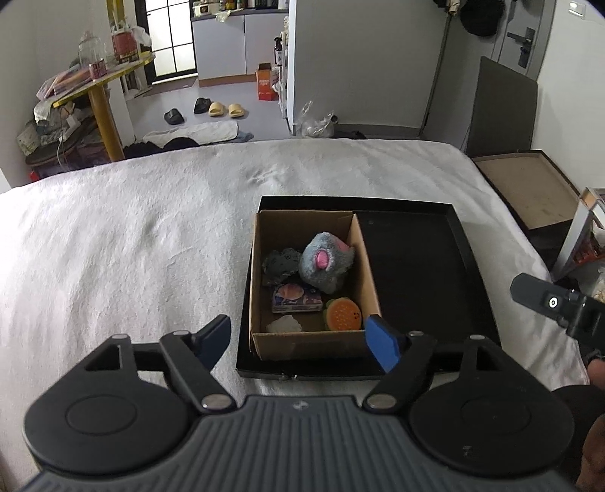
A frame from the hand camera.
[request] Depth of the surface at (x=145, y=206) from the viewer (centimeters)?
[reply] 54.1 centimeters
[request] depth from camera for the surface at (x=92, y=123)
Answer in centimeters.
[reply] 99.5 centimeters
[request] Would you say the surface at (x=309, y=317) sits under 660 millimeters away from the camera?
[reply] Yes
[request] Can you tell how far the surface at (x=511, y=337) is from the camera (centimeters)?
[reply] 35.6 centimeters
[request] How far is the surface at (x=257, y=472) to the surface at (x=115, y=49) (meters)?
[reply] 1.169 meters
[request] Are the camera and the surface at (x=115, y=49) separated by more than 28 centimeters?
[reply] Yes
